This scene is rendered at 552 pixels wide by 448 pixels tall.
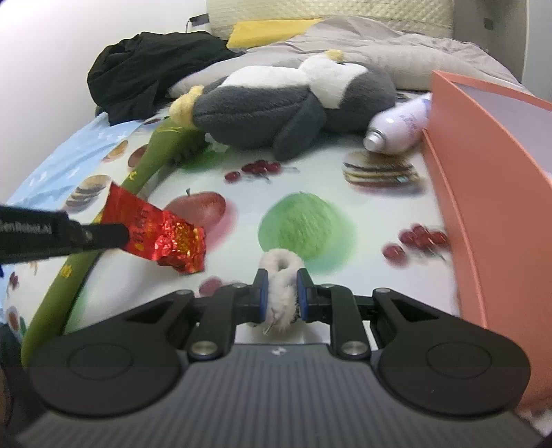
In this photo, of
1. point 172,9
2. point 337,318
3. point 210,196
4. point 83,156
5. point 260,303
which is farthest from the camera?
point 172,9

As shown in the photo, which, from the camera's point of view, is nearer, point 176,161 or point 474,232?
point 474,232

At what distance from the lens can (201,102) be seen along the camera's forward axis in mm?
286

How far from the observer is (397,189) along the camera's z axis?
0.264 meters

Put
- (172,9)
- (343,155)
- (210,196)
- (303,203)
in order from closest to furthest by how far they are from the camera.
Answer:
(303,203) → (210,196) → (343,155) → (172,9)

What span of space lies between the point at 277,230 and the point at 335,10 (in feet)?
6.008

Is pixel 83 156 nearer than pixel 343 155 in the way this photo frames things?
No

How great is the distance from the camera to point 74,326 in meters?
0.170

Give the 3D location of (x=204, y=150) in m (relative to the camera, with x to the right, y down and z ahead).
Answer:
(-0.118, -0.097, 0.378)

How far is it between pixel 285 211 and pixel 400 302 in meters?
0.184

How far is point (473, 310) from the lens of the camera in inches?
5.02

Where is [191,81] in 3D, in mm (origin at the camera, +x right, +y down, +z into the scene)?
(-239, -354, 591)

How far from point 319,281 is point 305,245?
39 millimetres

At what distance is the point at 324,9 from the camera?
1344 mm

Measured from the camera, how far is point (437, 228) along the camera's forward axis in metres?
0.214

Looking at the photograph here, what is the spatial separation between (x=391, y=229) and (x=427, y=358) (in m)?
0.189

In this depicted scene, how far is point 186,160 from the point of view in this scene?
1.196ft

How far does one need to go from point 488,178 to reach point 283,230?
18.0 centimetres

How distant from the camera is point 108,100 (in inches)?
22.75

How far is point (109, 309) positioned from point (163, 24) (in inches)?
89.27

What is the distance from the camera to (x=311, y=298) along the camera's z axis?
97 millimetres

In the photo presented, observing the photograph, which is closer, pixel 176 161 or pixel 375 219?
pixel 375 219

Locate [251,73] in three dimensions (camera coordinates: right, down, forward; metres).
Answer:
(-0.040, -0.191, 0.311)
